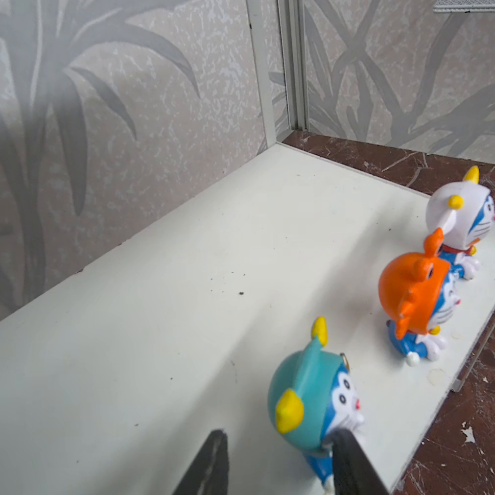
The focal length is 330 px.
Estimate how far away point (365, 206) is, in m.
0.21
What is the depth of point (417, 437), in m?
0.12
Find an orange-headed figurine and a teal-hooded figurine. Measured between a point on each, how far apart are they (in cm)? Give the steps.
Orange-headed figurine: pixel (417, 277), depth: about 11.3 cm
Teal-hooded figurine: pixel (313, 402), depth: about 9.2 cm
Difference across the image: about 4.9 cm
Depth difference = 11.3 - 9.2 = 2.1 cm
Total distance = sqrt(difference across the image^2 + depth difference^2) = sqrt(4.9^2 + 2.1^2) = 5.3 cm
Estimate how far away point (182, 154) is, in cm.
50.2
